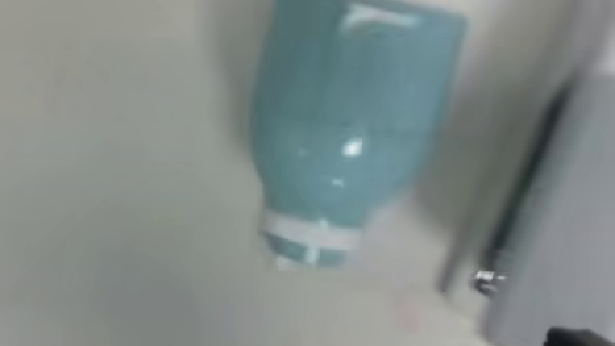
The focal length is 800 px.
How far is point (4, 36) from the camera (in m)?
0.329
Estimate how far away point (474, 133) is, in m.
0.295
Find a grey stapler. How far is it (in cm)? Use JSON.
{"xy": [564, 238], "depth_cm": 22.8}
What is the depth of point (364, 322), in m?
0.315
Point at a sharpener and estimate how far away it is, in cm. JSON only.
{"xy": [348, 115], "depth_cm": 22.0}
